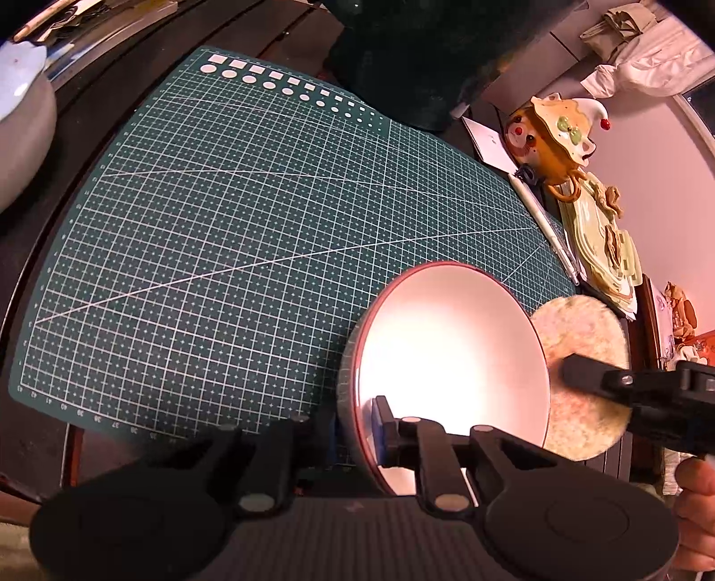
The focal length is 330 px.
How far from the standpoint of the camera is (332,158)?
0.211 meters

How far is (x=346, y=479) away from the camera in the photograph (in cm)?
16.2

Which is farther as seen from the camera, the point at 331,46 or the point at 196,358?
the point at 331,46

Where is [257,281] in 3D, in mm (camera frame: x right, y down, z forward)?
(-51, -23, 168)

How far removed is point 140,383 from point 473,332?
6.50 inches

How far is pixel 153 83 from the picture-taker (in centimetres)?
16.3

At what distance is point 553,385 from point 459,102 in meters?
0.252

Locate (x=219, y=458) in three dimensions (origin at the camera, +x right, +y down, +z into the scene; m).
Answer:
(-0.034, 0.033, 0.073)

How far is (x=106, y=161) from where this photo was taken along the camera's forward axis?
13.9 centimetres

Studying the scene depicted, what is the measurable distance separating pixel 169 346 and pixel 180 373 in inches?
0.57

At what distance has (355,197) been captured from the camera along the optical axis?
0.693 feet

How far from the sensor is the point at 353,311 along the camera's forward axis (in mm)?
189

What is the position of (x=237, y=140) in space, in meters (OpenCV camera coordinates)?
(-0.077, -0.121, 0.182)

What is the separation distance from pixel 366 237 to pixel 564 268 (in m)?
0.257

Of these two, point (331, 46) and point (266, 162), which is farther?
point (331, 46)

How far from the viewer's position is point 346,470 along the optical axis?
0.537ft

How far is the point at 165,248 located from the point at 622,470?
0.549 metres

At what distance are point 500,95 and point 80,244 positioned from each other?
1.887 m

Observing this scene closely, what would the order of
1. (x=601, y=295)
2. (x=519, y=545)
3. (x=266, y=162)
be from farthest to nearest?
(x=601, y=295) → (x=266, y=162) → (x=519, y=545)

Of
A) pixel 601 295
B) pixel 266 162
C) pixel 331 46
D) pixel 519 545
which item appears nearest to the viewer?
pixel 519 545

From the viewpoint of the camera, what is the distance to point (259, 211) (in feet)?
0.584

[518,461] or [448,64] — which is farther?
[448,64]

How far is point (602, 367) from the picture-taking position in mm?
139
